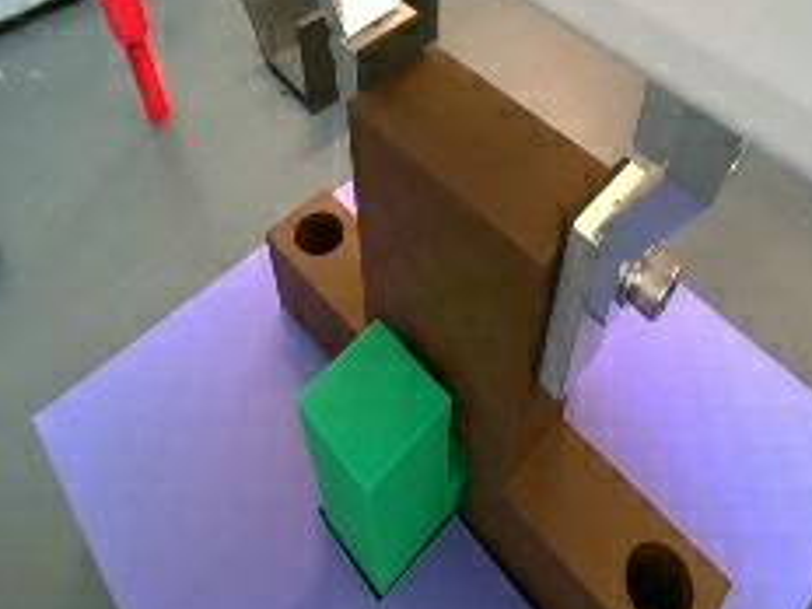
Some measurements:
Prompt: Give an estimate of the distance between the green block at [376, 442] and the purple-blue board at [208, 519]. Reply in plain English.
Response: Straight line: 82 millimeters.

Prompt: Set the gripper width for the green block: how wide is it? Reply in plain English.
Response: The green block: about 57 millimeters.

Prompt: which is nearer, the green block or the purple-blue board
Reply in plain English.
Response: The green block is closest.

